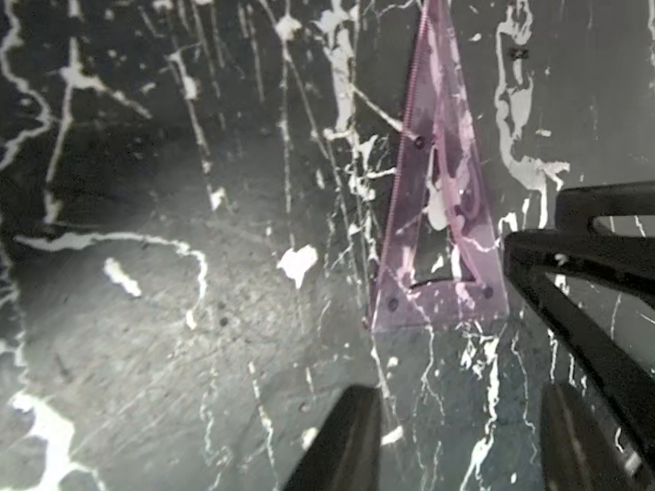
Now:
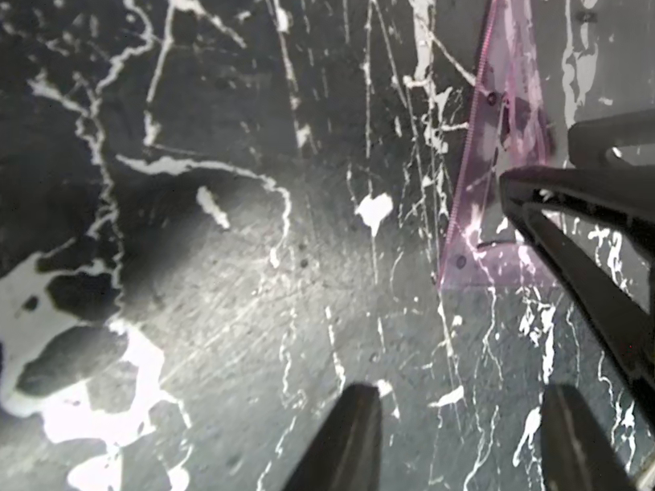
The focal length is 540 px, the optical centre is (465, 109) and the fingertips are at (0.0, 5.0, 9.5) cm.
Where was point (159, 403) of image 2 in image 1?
[70, 474]
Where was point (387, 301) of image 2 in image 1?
[316, 350]
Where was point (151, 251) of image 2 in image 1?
[56, 326]
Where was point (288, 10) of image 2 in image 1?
[195, 77]
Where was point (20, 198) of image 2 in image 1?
out of view
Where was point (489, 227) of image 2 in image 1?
[423, 267]
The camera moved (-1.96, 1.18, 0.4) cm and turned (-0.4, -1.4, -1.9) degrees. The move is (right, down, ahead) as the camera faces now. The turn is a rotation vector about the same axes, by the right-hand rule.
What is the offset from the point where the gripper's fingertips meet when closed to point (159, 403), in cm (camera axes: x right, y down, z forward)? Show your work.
Same point in image 1: (70, 474)
Lens distortion: small
Without the rotation = (70, 474) rotated by (0.4, 1.4, 1.9) degrees = (80, 449)
Parallax in x = 80 - 159 = -79 px
Pixels from centre = 80 - 465 = -385 px
Depth = (focal length × move right - pixels from centre × move ahead) / parallax = (540 × (-1.96) - (-385) × 0.4) / (-79) = (-1058.4 - (-154)) / (-79) = -904.4 / (-79) = 11.4 cm
Right of the camera ≈ -6.4 cm
Down from the camera ≈ 5.8 cm
From the fingertips = (right, down, depth) - fingertips = (-6.4, 5.8, 11.4) - (0.0, 5.0, 9.5) = (-6.4, 0.8, 1.9) cm
Would closing now pinch that exact spot? no
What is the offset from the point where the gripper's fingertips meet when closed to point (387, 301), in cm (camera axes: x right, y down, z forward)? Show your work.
Same point in image 1: (316, 350)
Lens distortion: small
Without the rotation = (316, 350) rotated by (0.4, 1.4, 1.9) degrees = (323, 339)
Parallax in x = 323 - 387 = -64 px
Pixels from centre = 323 - 465 = -142 px
Depth = (focal length × move right - pixels from centre × move ahead) / parallax = (540 × (-1.96) - (-142) × 0.4) / (-64) = (-1058.4 - (-56.8)) / (-64) = -1001.6 / (-64) = 15.7 cm
Right of the camera ≈ -2.3 cm
Down from the camera ≈ 5.2 cm
From the fingertips = (right, down, depth) - fingertips = (-2.3, 5.2, 15.7) - (0.0, 5.0, 9.5) = (-2.3, 0.2, 6.2) cm
Would closing now pinch that exact spot? no
